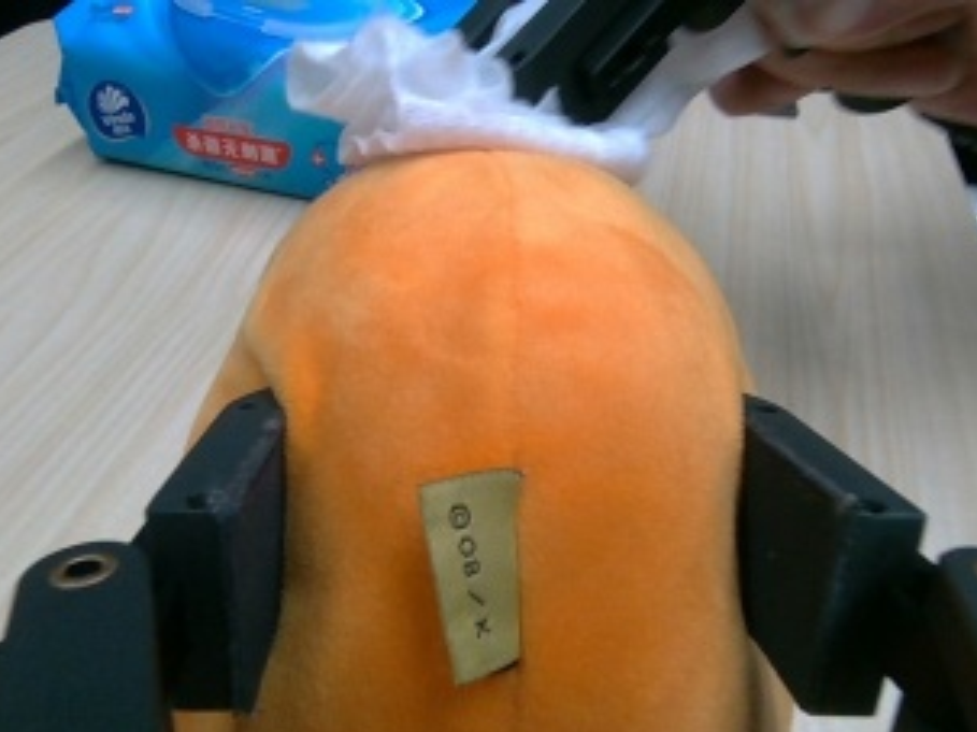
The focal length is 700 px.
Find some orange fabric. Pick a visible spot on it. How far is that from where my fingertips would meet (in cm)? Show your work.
Where the fingertips would meet: pixel (495, 433), depth ≈ 11.4 cm
Orange fabric: pixel (488, 330), depth ≈ 7.4 cm
Ahead = object depth - fingertip depth = 7.4 - 11.4 = -4.0 cm
Right of the fingertips ≈ -0.4 cm
Down from the fingertips ≈ -1.4 cm
Straight-line distance = sqrt(ahead^2 + right^2 + down^2) = sqrt((-4.0)^2 + (-0.4)^2 + (-1.4)^2) = 4.3 cm
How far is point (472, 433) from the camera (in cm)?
7.3
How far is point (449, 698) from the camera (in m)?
0.074
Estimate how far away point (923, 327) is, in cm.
25.9
